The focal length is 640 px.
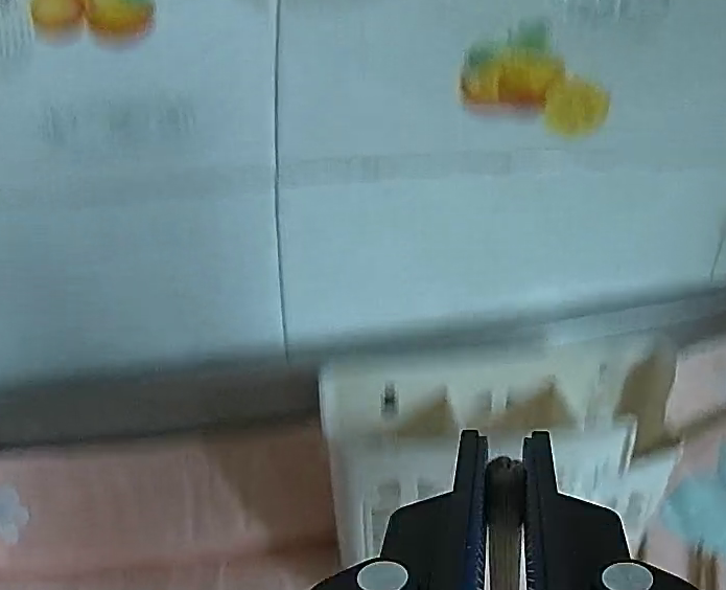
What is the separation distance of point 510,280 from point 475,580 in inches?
13.43

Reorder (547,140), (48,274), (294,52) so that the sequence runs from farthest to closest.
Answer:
(547,140)
(48,274)
(294,52)

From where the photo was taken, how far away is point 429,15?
310mm

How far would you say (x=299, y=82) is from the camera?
31.3cm

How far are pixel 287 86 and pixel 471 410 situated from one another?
0.197m

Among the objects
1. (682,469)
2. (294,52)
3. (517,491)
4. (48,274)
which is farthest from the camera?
(682,469)

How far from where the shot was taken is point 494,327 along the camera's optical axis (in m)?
0.418

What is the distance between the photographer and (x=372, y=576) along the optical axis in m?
0.082

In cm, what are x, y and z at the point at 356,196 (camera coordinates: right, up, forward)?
(-0.4, 5.4, 35.4)

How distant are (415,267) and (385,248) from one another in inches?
0.94

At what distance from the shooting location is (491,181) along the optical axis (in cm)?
36.9

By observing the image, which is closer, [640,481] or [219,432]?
[640,481]

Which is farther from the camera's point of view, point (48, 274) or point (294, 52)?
point (48, 274)

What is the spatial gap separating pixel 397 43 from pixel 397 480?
0.215 m

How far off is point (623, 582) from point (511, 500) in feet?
0.115

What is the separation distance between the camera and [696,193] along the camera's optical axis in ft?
1.344

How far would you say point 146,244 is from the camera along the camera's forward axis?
33.8cm

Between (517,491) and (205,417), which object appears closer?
(517,491)

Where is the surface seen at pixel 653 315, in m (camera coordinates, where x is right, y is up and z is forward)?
(0.211, -0.015, 0.436)

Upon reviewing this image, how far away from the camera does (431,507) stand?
0.324 ft

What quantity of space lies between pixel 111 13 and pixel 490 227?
0.250m

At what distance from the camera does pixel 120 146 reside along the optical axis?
12.10 inches

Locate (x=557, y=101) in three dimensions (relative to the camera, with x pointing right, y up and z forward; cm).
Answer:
(11.0, 11.3, 35.1)
